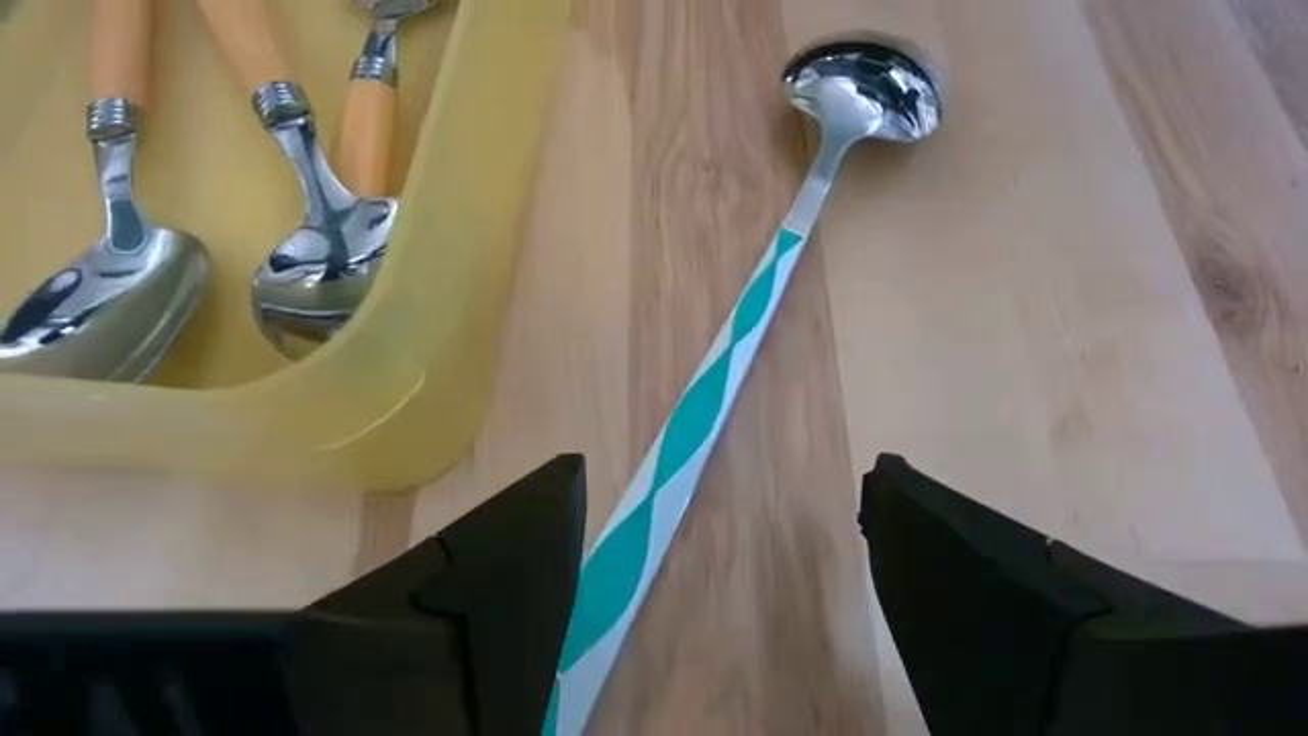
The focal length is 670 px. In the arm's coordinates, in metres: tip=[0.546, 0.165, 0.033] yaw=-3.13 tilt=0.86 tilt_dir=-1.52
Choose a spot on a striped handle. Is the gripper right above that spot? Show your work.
Striped handle: at (620, 569)
Spot straight below the gripper: (720, 532)
Gap right in the image ≈ -0.019 m
Gap up in the image ≈ -0.010 m
Image right, in the arm's axes = (cos(yaw), sin(yaw)) = (cos(-3.13), sin(-3.13)) = (-1.000, -0.012)
Image up, in the arm's axes = (-sin(yaw), cos(yaw)) = (0.012, -1.000)
Move = gap right × image right + gap up × image up = -0.019 × (-1.000, -0.012) + (-0.010) × (0.012, -1.000) = (0.019, 0.010) m
New position = tip + move = (0.546, 0.165) + (0.019, 0.010) = (0.565, 0.175) m
Length of the move = √(0.019² + 0.010²) = 0.021 m
Lined up (within 0.02 m)? 0.021 ≥ 0.02, so no
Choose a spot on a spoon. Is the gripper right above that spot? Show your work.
Spoon: at (861, 84)
Spot straight below the gripper: (720, 532)
Gap right in the image ≈ 0.039 m
Gap up in the image ≈ 0.108 m
Image right, in the arm's axes = (cos(yaw), sin(yaw)) = (cos(-3.13), sin(-3.13)) = (-1.000, -0.012)
Image up, in the arm's axes = (-sin(yaw), cos(yaw)) = (0.012, -1.000)
Move = gap right × image right + gap up × image up = 0.039 × (-1.000, -0.012) + 0.108 × (0.012, -1.000) = (-0.038, -0.108) m
New position = tip + move = (0.546, 0.165) + (-0.038, -0.108) = (0.508, 0.057) m
Length of the move = √((-0.038)² + (-0.108)²) = 0.114 m
Lined up (within 0.02 m)? 0.114 ≥ 0.02, so no
